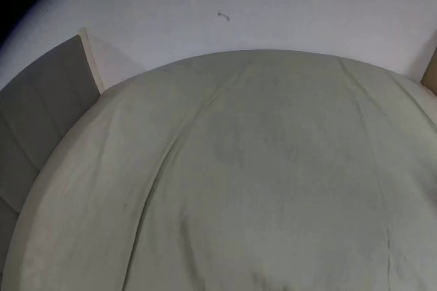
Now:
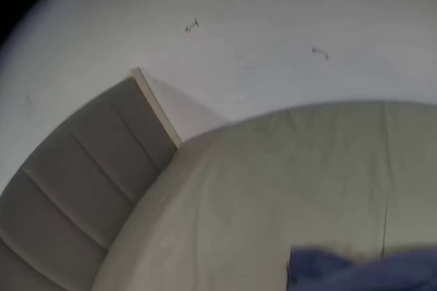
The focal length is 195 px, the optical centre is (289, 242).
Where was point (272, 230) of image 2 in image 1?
[156, 105]
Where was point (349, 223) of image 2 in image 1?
[199, 94]
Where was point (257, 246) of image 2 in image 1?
[145, 112]
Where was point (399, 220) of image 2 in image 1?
[231, 90]
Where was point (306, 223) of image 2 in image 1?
[176, 99]
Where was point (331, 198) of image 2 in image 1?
[195, 88]
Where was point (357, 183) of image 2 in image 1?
[213, 81]
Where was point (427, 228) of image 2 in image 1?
[248, 91]
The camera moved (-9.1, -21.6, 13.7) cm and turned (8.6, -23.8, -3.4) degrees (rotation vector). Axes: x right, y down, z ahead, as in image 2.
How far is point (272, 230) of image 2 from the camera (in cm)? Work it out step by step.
Match in image 1: (156, 105)
Lens distortion: too large to triangulate
Depth by eye ≈ 23.9 cm
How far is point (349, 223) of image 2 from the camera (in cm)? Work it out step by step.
Match in image 1: (199, 94)
Lens distortion: too large to triangulate
Depth by eye ≈ 21.8 cm
